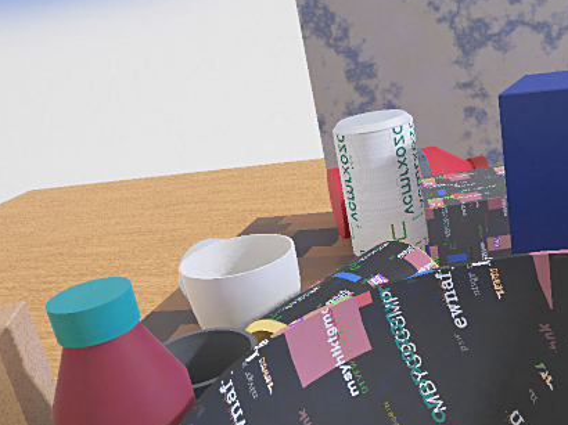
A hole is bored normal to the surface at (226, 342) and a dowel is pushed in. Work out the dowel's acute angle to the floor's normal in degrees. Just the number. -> 90
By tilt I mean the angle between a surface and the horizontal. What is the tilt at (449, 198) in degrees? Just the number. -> 1
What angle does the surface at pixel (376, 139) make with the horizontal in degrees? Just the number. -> 89
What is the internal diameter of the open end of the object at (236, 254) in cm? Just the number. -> 7.2
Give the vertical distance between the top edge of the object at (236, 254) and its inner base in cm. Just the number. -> 6.7
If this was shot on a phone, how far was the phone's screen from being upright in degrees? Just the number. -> 16
